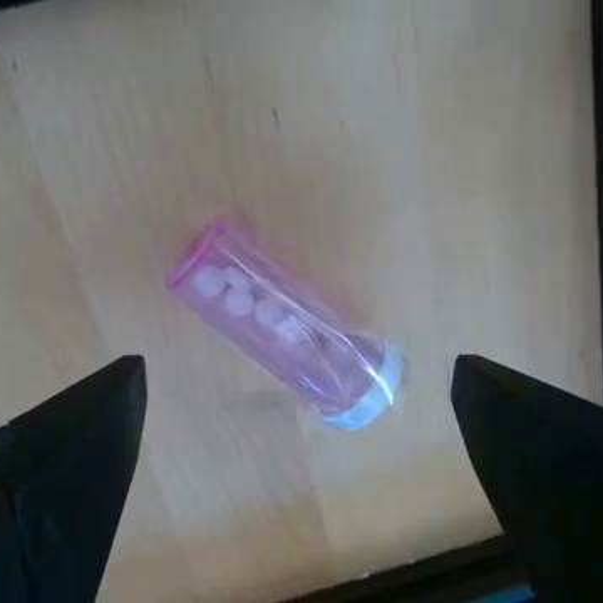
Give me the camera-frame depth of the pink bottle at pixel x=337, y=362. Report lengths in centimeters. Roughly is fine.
16

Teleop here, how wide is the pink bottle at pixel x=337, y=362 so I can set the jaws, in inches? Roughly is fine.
1

